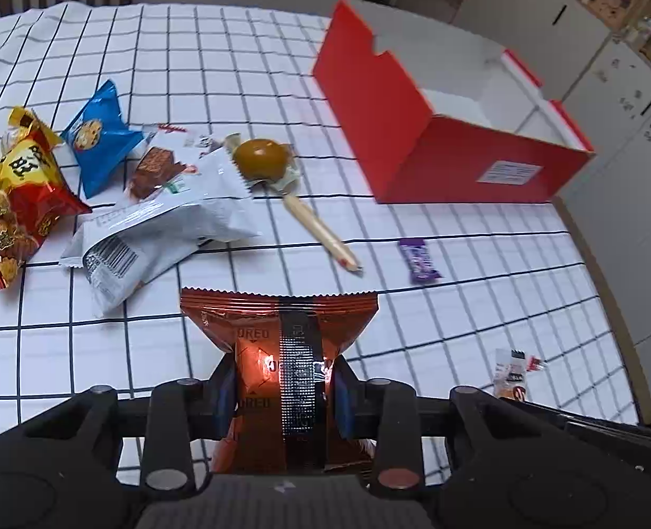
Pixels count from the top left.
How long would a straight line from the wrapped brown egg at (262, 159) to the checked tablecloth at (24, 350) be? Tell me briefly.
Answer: About 225 mm, straight-line.
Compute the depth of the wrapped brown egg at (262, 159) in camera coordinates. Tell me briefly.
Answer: That's 301 mm.
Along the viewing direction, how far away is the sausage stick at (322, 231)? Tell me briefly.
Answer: It's 307 mm away.
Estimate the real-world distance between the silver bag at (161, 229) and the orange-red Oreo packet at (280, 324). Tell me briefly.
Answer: That's roughly 130 mm.
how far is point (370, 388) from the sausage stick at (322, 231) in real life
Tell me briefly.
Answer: approx 209 mm
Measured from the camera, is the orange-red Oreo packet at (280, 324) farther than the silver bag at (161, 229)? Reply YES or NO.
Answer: NO
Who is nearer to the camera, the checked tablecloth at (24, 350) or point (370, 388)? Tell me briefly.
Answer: Point (370, 388) is the nearer one.
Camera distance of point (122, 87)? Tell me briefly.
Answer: It's roughly 333 mm from the lens.
